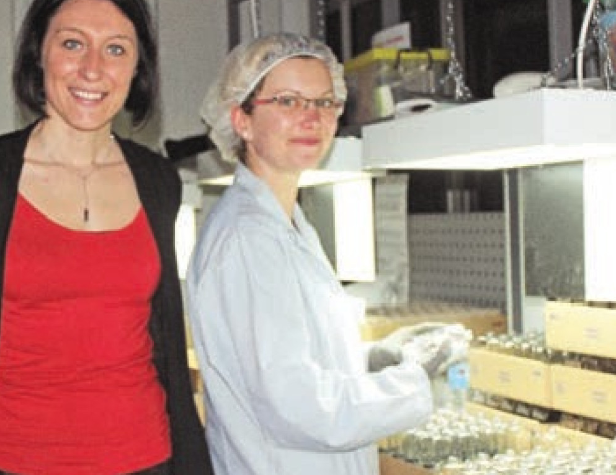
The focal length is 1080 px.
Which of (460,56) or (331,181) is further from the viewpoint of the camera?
(460,56)

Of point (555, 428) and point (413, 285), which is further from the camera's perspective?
point (413, 285)

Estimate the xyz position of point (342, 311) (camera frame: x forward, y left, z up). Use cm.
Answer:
(208, -7, -14)

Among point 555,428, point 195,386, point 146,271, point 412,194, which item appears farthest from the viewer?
point 412,194

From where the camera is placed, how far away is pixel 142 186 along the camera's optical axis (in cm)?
200

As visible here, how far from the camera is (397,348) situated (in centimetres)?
240

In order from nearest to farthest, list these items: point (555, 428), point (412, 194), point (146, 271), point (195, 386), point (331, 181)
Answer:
point (146, 271) → point (555, 428) → point (331, 181) → point (195, 386) → point (412, 194)

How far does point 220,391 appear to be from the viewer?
6.65 feet

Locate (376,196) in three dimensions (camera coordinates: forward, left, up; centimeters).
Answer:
(361, -23, 14)

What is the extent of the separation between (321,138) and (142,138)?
2756 mm

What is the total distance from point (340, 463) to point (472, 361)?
2.96 feet

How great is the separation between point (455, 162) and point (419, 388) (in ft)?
1.48

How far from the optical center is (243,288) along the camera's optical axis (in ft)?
6.36

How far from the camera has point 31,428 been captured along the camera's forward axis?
1.81 metres

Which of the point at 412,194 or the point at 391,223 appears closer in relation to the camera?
the point at 391,223

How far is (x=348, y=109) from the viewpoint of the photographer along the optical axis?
2.90 meters

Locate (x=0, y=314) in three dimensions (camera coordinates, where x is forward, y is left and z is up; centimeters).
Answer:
(181, 52, -13)

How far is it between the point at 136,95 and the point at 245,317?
1.80ft

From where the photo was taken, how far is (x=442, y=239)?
405 centimetres

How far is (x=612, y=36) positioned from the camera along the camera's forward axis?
2.11 metres

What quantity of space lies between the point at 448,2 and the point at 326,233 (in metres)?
0.80

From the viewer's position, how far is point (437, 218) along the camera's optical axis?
4.09 meters

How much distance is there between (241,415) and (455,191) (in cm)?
269
